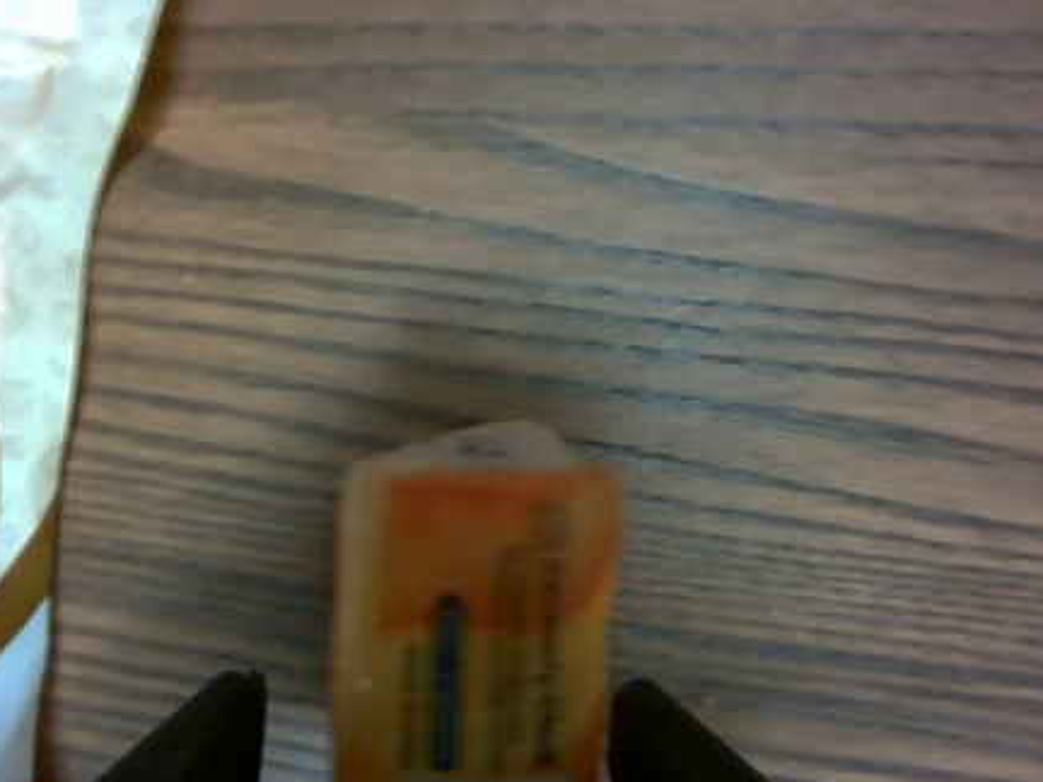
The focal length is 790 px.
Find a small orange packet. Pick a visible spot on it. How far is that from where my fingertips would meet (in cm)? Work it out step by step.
Where the fingertips would meet: pixel (440, 717), depth ≈ 9.5 cm
Small orange packet: pixel (479, 638), depth ≈ 7.7 cm
Ahead = object depth − fingertip depth = 7.7 − 9.5 = -1.8 cm
Right of the fingertips ≈ 0.4 cm
Down from the fingertips ≈ -1.4 cm
Total distance = √(ahead² + right² + down²) = √((-1.8)² + 0.4² + (-1.4)²) = 2.3 cm
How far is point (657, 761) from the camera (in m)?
0.075
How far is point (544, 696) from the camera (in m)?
0.077
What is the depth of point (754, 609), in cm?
11.6
